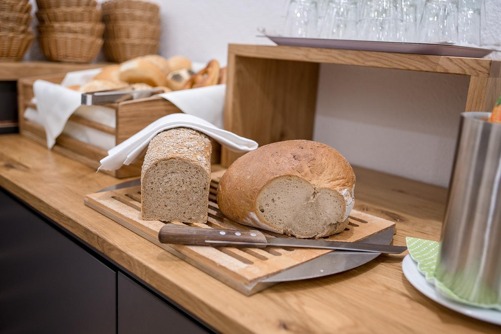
Prompt: whats closer to the camera the wooden bread box or the round white bread loaf seen at (289, 189)
Response: the round white bread loaf

